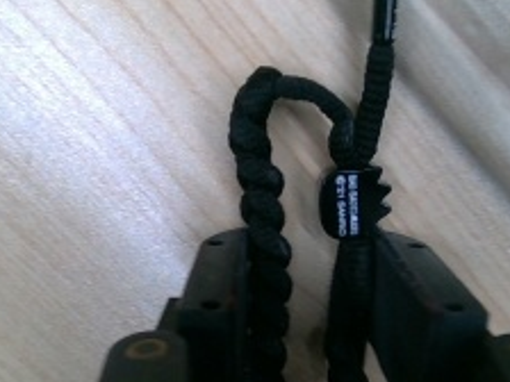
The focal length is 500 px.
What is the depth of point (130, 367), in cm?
6.3
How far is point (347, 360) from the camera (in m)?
0.09
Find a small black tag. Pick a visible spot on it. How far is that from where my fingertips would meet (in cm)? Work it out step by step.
Where the fingertips would meet: pixel (309, 283), depth: about 11.2 cm
Small black tag: pixel (354, 208), depth: about 8.7 cm
Ahead = object depth - fingertip depth = 8.7 - 11.2 = -2.5 cm
Right of the fingertips: about 0.6 cm
Down from the fingertips: about -1.5 cm
Straight-line distance = sqrt(ahead^2 + right^2 + down^2) = sqrt((-2.5)^2 + 0.6^2 + (-1.5)^2) = 3.0 cm
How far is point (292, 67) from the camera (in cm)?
9.8
